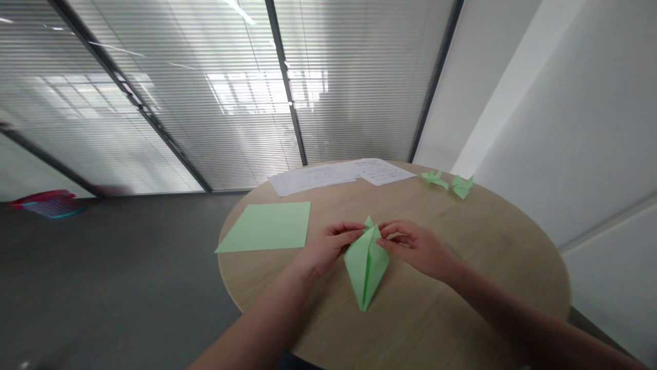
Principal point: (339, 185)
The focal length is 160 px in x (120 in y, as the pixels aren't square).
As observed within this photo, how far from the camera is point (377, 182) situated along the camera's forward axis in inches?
25.30

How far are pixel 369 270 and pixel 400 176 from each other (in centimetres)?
52.6

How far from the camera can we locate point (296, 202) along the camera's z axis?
0.528 m

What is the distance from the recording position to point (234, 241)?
38.6cm

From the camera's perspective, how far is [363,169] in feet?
2.471

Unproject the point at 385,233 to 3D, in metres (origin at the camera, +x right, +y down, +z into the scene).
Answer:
(0.076, 0.106, 0.272)

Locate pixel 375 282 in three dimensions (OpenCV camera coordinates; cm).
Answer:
(5.7, 21.0, 26.9)

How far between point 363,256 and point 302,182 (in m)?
0.457

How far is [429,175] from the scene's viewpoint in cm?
60.2

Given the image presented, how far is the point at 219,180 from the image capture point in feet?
6.627

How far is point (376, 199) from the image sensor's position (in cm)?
52.5

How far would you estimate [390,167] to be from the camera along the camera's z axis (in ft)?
2.561

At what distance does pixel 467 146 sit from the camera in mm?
1049

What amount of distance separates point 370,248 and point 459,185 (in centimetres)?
48.5

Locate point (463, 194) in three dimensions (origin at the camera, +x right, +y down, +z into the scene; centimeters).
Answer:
(39.3, 3.7, 52.3)

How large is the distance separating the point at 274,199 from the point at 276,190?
0.216ft
